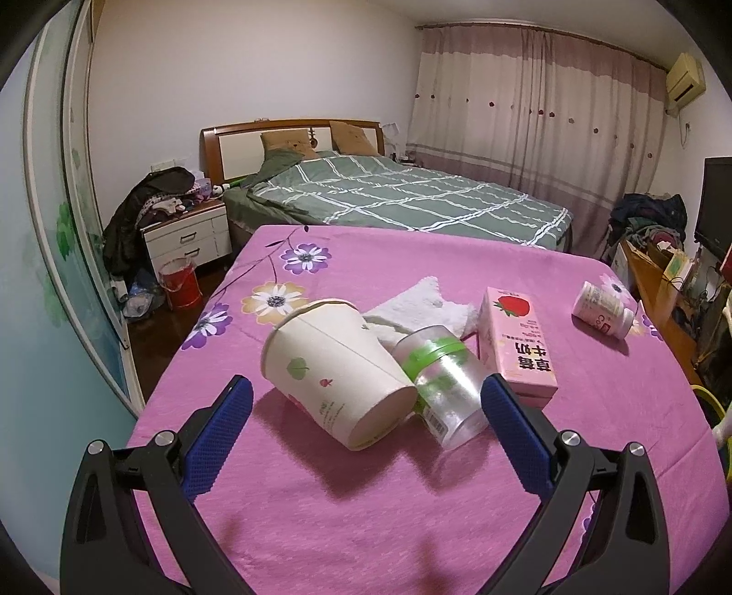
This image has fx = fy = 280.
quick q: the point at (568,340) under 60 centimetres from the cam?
Yes
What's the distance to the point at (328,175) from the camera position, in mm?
About 1867 millimetres from the camera.
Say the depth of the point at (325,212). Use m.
1.150 metres from the camera.
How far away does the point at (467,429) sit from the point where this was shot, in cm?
Roughly 15.0 centimetres.
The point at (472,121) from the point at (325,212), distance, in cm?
About 258.4 centimetres, straight-line.
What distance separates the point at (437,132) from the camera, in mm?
Estimated at 2877 millimetres.
